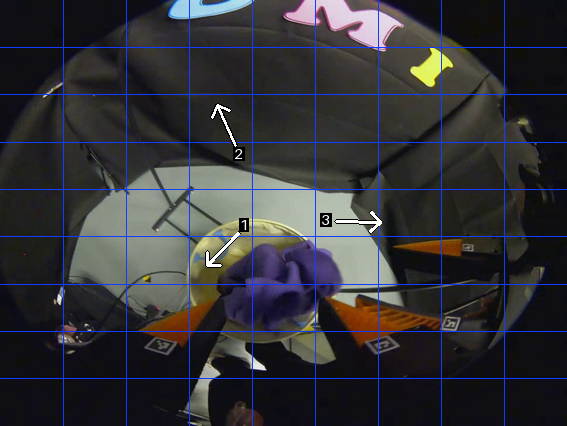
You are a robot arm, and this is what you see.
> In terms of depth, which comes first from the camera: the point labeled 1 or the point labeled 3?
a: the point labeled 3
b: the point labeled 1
b: the point labeled 1
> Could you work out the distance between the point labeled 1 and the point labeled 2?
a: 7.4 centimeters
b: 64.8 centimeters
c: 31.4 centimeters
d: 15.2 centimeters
b: 64.8 centimeters
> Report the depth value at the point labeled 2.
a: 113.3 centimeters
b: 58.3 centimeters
b: 58.3 centimeters
